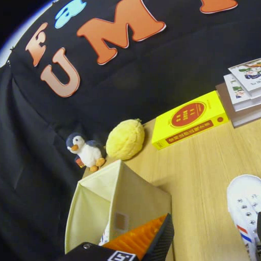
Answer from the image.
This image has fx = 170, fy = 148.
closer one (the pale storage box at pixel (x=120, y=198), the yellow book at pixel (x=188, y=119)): pale storage box
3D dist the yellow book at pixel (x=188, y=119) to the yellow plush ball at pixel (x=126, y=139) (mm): 233
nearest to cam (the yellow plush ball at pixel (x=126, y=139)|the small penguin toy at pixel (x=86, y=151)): yellow plush ball
